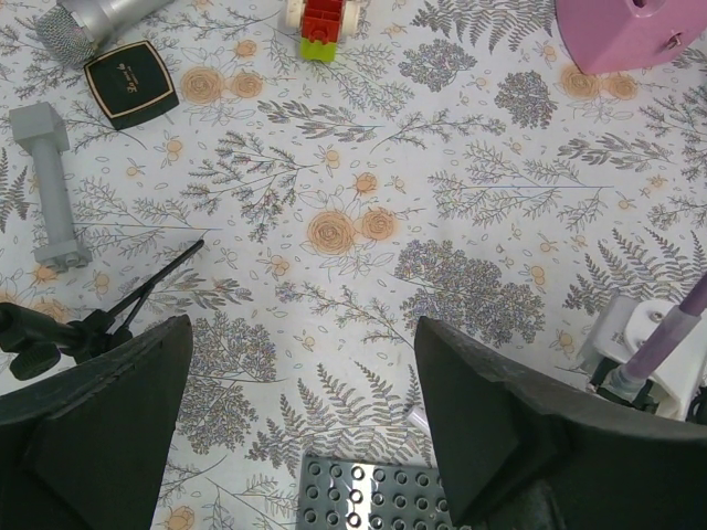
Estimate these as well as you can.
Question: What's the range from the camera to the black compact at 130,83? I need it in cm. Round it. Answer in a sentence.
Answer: The camera is separated from the black compact at 130,83 by 41 cm.

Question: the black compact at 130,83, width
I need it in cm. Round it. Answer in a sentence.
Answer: The true width of the black compact at 130,83 is 7 cm.

